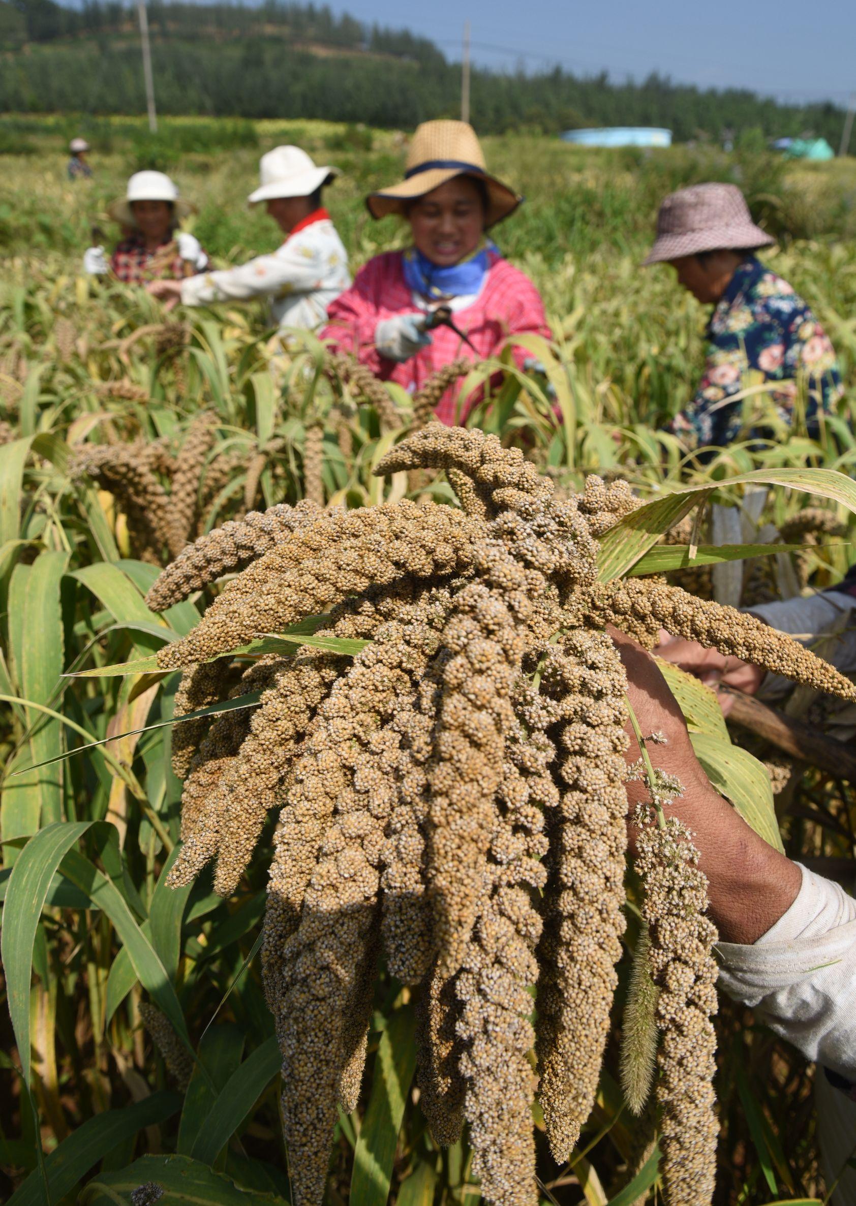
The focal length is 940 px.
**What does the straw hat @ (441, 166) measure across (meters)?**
0.379 meters

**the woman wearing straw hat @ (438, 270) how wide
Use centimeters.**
41.1 centimeters

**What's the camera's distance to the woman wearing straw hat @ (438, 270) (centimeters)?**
227.1 centimeters

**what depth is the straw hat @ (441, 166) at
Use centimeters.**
228.5 centimeters

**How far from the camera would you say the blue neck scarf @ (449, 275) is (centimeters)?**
226.2 centimeters

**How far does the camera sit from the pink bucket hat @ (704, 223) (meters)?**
2.405 meters

